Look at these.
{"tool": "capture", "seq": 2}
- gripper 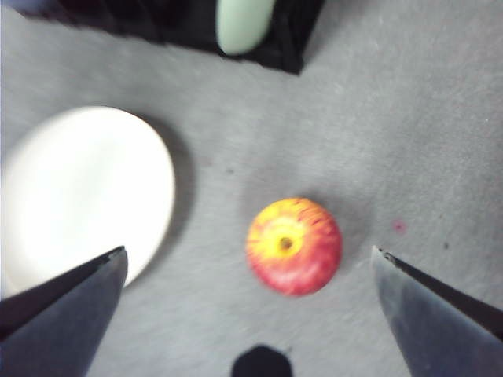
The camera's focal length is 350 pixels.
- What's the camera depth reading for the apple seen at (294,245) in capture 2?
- 25.3 centimeters
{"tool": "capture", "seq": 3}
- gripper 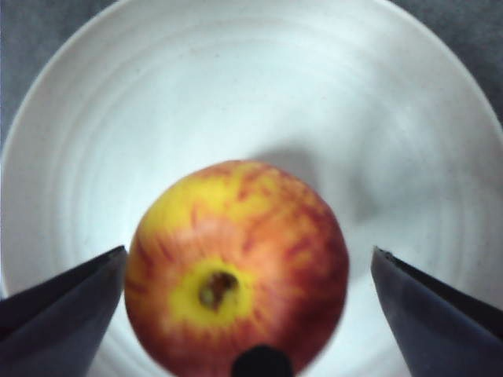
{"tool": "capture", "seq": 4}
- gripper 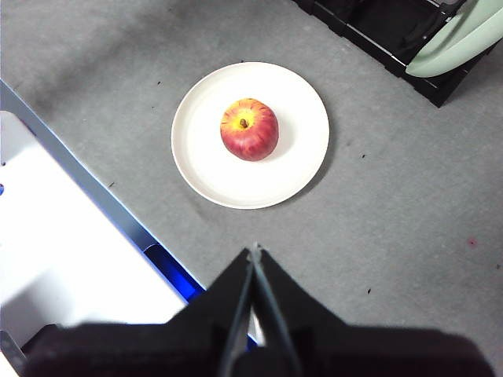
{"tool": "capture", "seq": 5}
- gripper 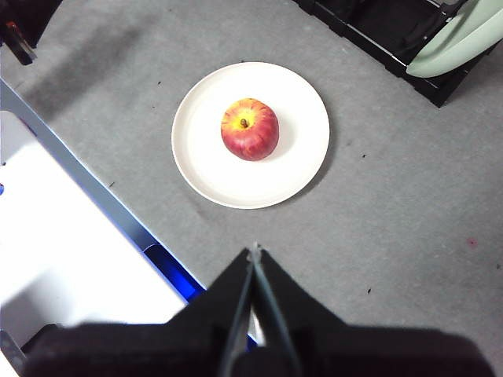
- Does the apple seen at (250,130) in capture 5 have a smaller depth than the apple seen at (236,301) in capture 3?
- no
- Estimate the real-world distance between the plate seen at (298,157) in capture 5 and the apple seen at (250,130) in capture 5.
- 7.9 centimeters
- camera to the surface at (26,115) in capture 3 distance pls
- 15.0 centimeters
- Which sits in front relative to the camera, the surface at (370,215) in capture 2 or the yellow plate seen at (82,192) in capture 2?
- the surface at (370,215) in capture 2
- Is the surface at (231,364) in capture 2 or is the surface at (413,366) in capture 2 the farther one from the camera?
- the surface at (231,364) in capture 2
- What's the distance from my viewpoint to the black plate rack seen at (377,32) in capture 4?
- 49.1 centimeters
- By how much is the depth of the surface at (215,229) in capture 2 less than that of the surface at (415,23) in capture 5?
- 15.9 centimeters
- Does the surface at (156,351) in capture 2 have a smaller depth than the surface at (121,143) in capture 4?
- yes
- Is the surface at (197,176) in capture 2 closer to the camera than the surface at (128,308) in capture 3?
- no
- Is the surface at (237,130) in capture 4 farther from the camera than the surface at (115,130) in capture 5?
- no
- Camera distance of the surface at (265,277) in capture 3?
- 9.3 centimeters
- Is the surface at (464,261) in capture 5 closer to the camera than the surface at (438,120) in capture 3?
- no
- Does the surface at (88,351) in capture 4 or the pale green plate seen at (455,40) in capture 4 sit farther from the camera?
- the pale green plate seen at (455,40) in capture 4
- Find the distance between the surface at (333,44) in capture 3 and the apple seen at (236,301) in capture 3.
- 11.1 centimeters
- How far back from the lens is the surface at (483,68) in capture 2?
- 31.3 centimeters
